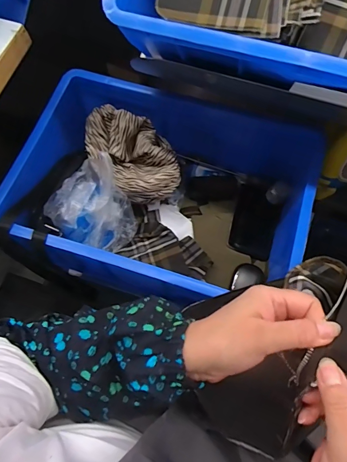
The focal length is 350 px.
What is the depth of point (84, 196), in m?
0.64
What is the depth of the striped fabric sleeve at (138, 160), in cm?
72.4
